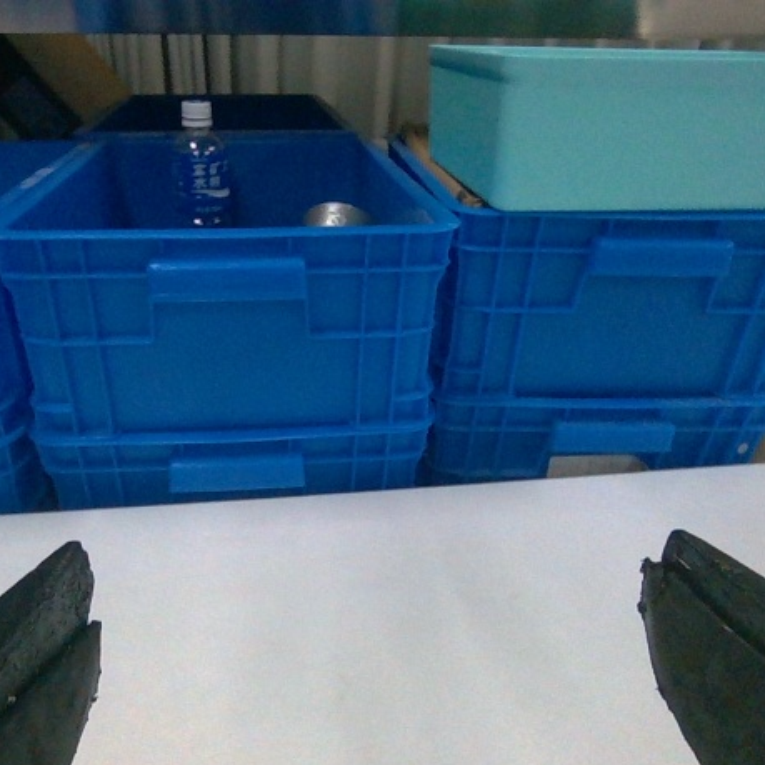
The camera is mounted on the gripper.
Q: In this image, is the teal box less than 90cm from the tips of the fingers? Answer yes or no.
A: Yes
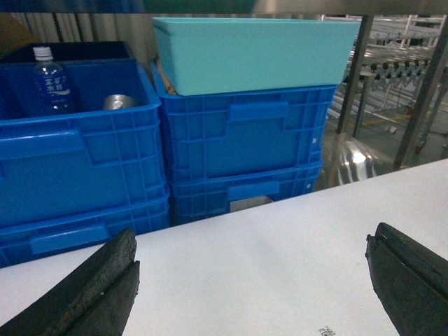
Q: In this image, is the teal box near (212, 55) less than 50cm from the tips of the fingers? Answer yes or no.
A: Yes
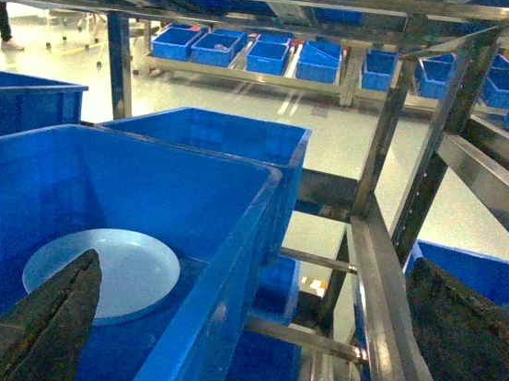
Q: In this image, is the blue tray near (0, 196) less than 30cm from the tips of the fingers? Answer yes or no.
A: No
